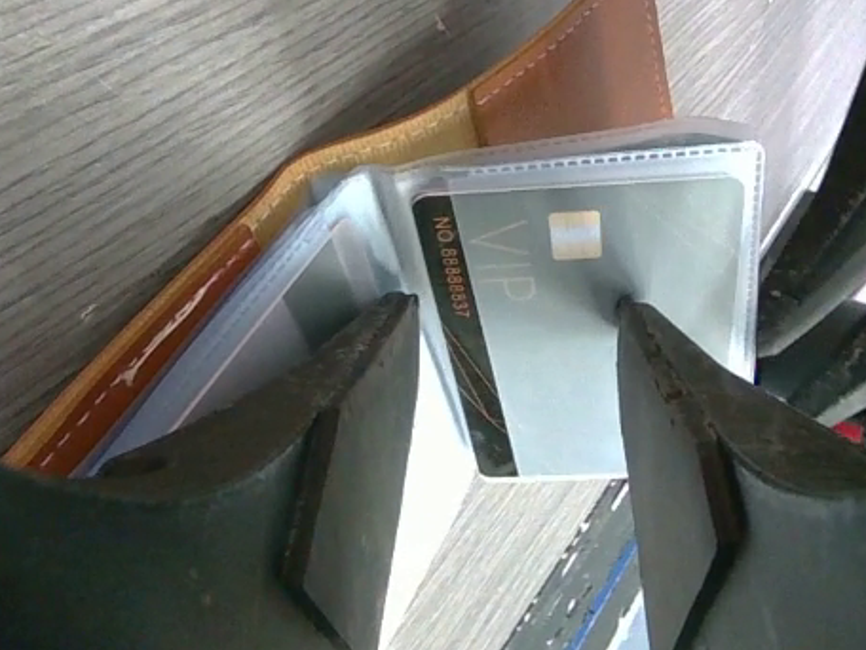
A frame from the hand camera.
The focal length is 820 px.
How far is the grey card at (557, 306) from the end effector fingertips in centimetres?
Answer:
0.9 centimetres.
